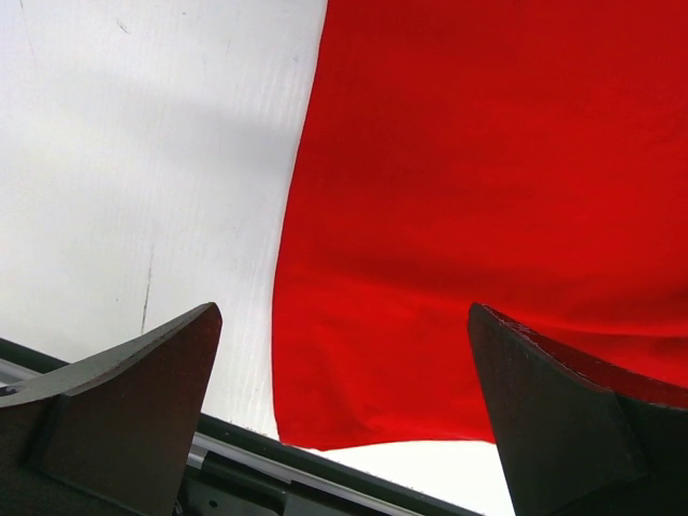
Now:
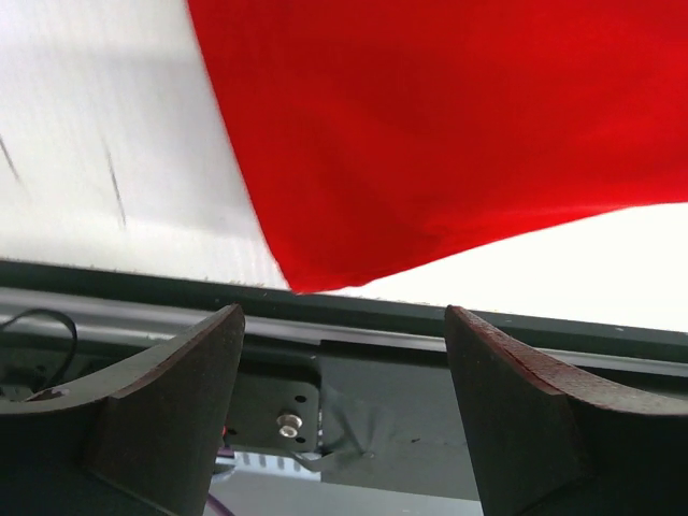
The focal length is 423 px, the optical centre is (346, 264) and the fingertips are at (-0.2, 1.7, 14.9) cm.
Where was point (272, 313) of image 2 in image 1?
[263, 452]
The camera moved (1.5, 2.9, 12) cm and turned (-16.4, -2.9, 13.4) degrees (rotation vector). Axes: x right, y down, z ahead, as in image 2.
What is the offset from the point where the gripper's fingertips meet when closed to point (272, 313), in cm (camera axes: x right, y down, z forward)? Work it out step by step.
In image 1: (263, 452)
Lens distortion: small
With the camera's turn undone = (263, 452) rotated by (16.4, 2.9, -13.4) degrees = (319, 331)
Shift in x = 319 − 272 = 47 px
Pixels from centre = 319 − 346 = -27 px
Depth = (focal length × move right − pixels from centre × move ahead) ÷ shift = (423 × 1.5 − (-27) × 12) ÷ 47 = (634.5 − (-324)) ÷ 47 = 958.5 ÷ 47 = 20.4 cm
Right of the camera = (x − centre x) × depth ÷ focal length = (272 − 346) × 20.4 ÷ 423 = -3.6 cm
Down from the camera = (y − centre y) × depth ÷ focal length = (313 − 264) × 20.4 ÷ 423 = 2.4 cm
Offset = (right, down, depth) − fingertips = (-3.6, 2.4, 20.4) − (-0.2, 1.7, 14.9) = (-3.4, 0.7, 5.5) cm
If I closed now, would that point be between the fingertips? no
